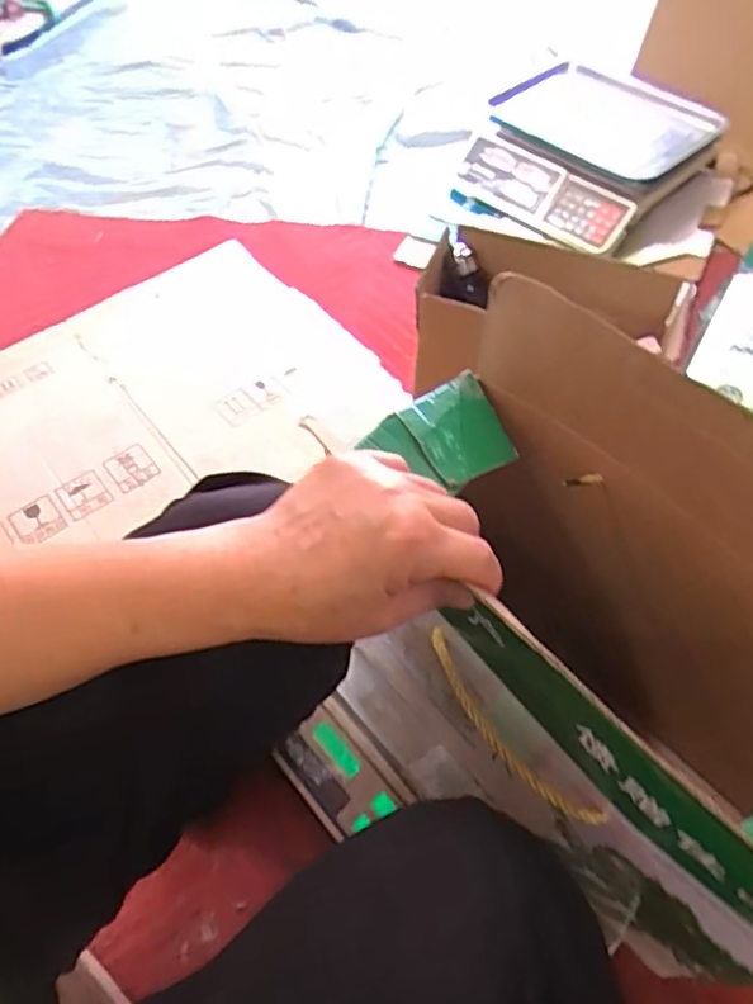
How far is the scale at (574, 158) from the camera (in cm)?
121.0
